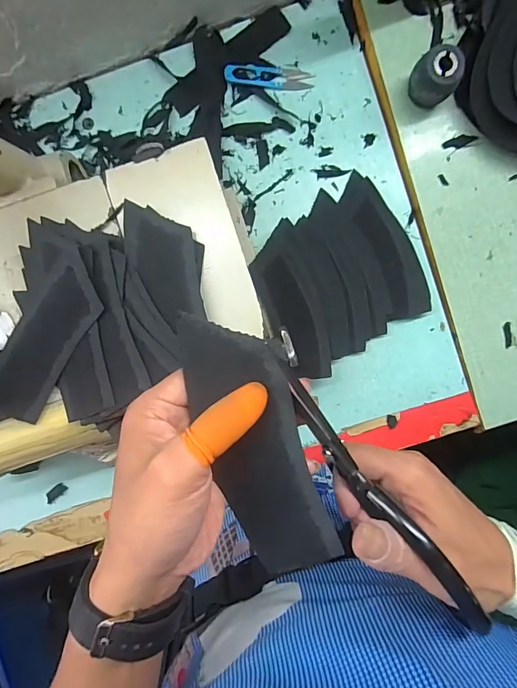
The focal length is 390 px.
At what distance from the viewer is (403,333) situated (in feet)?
1.552

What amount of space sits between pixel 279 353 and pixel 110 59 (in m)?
0.462

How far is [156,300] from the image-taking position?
0.315m

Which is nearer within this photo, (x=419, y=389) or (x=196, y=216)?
(x=196, y=216)

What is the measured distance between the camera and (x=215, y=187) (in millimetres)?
326

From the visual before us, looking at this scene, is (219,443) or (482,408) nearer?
(219,443)

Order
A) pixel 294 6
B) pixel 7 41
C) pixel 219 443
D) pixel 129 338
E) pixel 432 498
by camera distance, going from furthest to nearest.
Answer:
pixel 294 6, pixel 7 41, pixel 129 338, pixel 432 498, pixel 219 443

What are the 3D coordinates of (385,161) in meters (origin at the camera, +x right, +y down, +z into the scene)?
(0.149, -0.216, 0.460)

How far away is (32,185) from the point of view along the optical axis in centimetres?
33.5

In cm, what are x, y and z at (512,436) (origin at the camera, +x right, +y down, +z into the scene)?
(81.7, 29.8, 127.5)

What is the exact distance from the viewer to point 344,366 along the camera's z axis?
0.479 m

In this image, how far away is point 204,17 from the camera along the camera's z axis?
0.441m

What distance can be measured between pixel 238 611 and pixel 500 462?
1295 mm

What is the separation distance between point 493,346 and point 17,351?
501mm

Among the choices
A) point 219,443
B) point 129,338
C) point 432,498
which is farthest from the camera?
point 129,338

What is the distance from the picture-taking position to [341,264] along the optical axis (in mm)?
458

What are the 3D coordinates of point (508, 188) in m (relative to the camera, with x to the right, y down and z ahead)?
(0.286, -0.178, 0.447)

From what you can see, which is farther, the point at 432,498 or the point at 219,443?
the point at 432,498

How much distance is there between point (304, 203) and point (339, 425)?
0.268m

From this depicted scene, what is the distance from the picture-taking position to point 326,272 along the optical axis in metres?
0.456

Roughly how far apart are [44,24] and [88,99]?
0.084 m

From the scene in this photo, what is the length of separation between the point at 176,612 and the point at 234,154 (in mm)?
447

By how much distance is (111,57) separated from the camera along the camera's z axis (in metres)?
0.456
